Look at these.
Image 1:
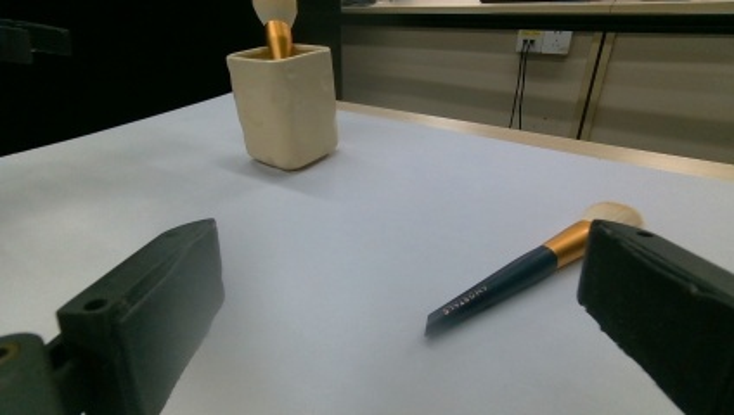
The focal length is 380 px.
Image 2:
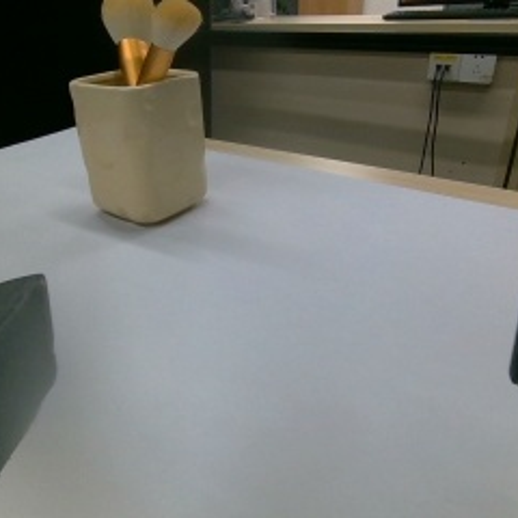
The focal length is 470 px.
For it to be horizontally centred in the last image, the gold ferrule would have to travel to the right.
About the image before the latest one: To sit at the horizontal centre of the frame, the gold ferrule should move left.
